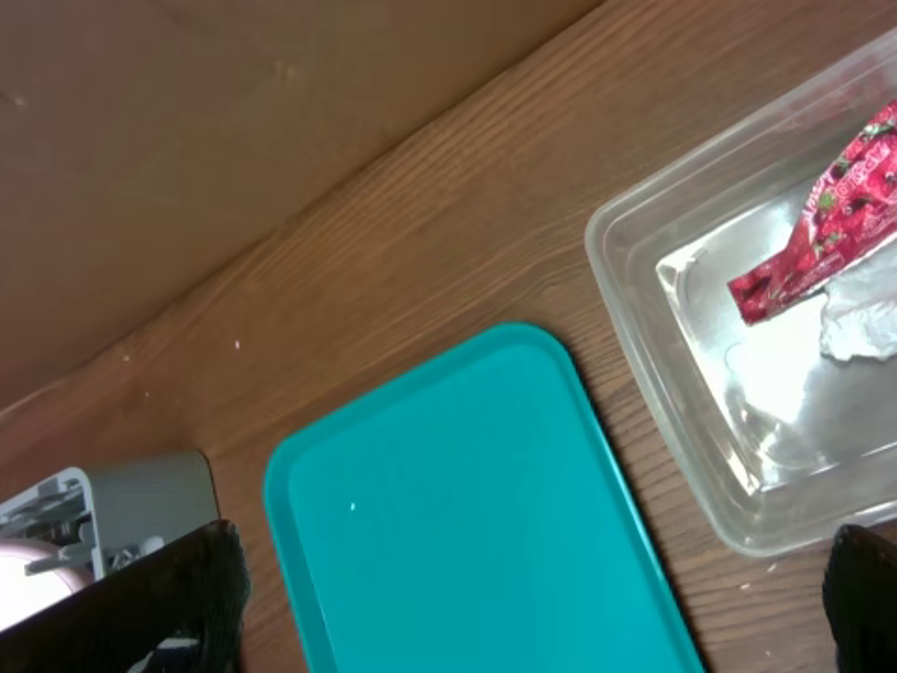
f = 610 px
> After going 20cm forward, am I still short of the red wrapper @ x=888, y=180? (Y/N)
Y.
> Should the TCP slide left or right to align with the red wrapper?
Right.
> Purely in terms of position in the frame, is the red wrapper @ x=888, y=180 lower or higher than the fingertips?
Higher.
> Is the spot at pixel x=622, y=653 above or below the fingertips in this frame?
Below.
